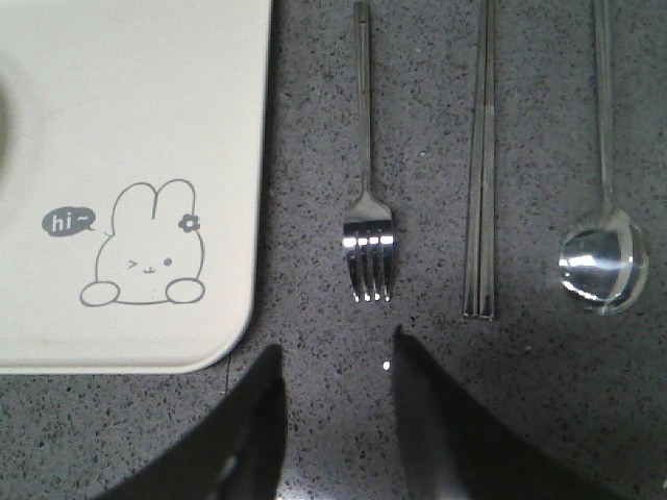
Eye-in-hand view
> Which is closest to the camera between the spot at pixel <366, 353> and the spot at pixel <276, 186>?
the spot at pixel <366, 353>
> Measure the straight-line distance from the spot at pixel <384, 273> to the spot at pixel <51, 286>. A rough figure will do.
~7 inches
> How far does the camera sit from the spot at pixel <313, 175>? A rough figure will do.
~11 inches
> does the spot at pixel <51, 286> exceed 8 inches in distance from the camera
yep
